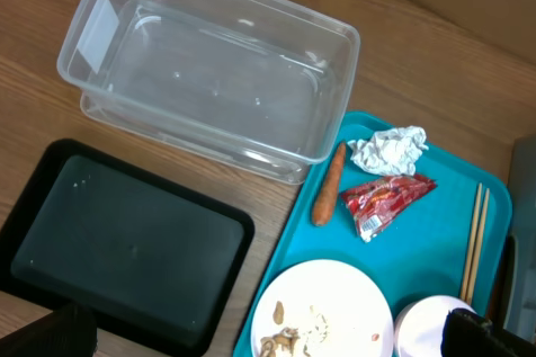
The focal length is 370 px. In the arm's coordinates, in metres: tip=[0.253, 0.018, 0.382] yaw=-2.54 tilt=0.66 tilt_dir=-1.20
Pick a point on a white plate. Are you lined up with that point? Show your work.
White plate: at (322, 284)
Going straight down, the gripper lands at: (215, 274)
Gap right in the picture: about 0.140 m
Gap up in the picture: about -0.012 m
Picture right, in the arm's axes = (cos(yaw), sin(yaw)) = (cos(-2.54), sin(-2.54)) = (-0.824, -0.566)
Picture up, in the arm's axes = (-sin(yaw), cos(yaw)) = (0.566, -0.824)
Move = gap right * picture right + gap up * picture up = 0.140 * (-0.824, -0.566) + (-0.012) * (0.566, -0.824) = (-0.122, -0.069) m
New position = tip + move = (0.253, 0.018) + (-0.122, -0.069) = (0.131, -0.051) m
Length of the move = sqrt((-0.122)^2 + (-0.069)^2) = 0.140 m
Lined up (within 0.02 m)? 0.140 >= 0.02, so no
